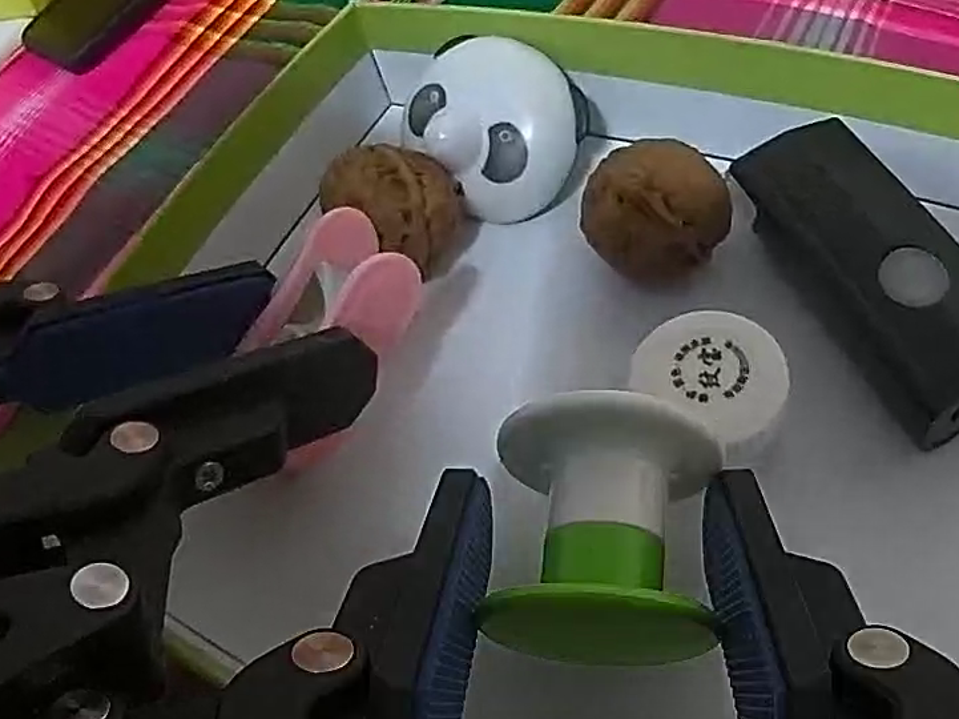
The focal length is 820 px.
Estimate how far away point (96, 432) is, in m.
0.097
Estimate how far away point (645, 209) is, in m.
0.153
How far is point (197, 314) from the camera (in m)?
0.138
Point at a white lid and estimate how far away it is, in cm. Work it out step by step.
Pixel: (716, 365)
Edge pixels: (658, 327), (779, 421)
Span in the image = sqrt((779 - 658)^2 + (421 - 327)^2) = 153 px
Actual span ≈ 2.6 cm
Distance = focal length * actual span / span in the image = 820 * 2.6 / 153 = 13.9 cm
